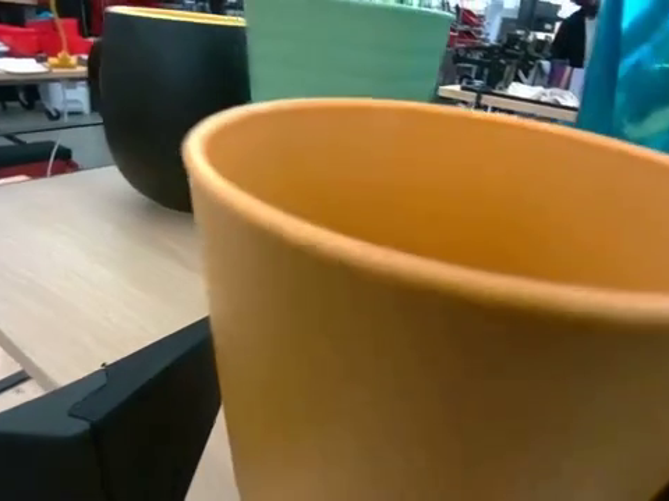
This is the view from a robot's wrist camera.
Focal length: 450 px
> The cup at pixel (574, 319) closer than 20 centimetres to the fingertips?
Yes
